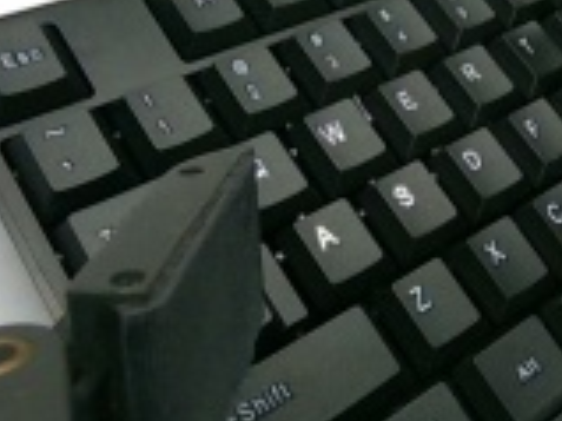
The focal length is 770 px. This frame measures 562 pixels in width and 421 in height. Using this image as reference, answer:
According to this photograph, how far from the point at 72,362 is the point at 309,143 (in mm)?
89

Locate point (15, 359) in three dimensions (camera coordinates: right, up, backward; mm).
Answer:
(-23, -13, -74)

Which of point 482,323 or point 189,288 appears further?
point 482,323

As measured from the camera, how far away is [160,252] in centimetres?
7.9

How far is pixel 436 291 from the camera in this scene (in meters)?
0.14

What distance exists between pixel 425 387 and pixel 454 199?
4.1cm

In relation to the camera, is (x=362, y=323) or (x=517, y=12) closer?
(x=362, y=323)

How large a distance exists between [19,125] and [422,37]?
8.5 centimetres

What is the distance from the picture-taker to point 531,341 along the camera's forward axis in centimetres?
14.2

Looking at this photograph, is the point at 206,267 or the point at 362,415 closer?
the point at 206,267

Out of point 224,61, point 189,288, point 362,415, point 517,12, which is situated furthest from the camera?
point 517,12

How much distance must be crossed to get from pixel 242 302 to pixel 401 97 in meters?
0.08

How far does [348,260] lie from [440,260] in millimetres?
18

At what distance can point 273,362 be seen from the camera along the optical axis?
13.4 centimetres

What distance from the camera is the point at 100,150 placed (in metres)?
0.15

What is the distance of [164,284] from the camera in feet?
0.25

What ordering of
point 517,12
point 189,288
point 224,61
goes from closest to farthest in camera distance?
point 189,288
point 224,61
point 517,12

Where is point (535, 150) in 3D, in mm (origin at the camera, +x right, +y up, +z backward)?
(56, 13, -162)

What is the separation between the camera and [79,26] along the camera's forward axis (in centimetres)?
16.1

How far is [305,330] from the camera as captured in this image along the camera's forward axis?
0.14 m

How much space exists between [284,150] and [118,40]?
42mm

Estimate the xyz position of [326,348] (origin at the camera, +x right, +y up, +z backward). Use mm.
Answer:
(8, -24, -136)

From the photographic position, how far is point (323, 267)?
14.2 centimetres
